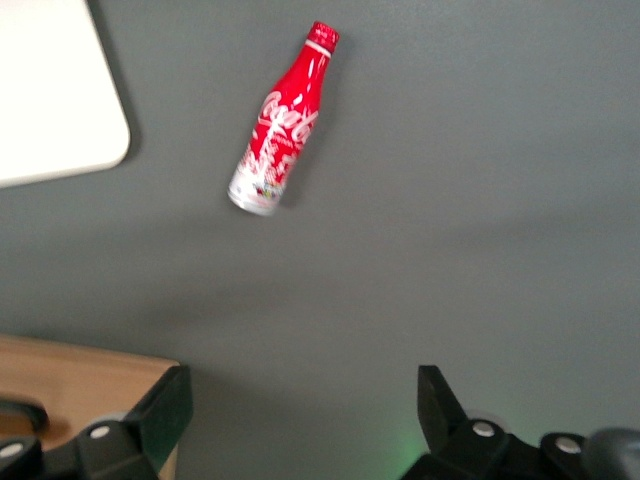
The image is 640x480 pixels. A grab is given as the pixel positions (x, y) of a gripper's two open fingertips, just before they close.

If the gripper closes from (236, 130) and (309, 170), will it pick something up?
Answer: Yes

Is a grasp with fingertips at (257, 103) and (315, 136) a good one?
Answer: Yes

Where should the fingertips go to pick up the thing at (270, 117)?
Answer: [[252, 105], [318, 138]]

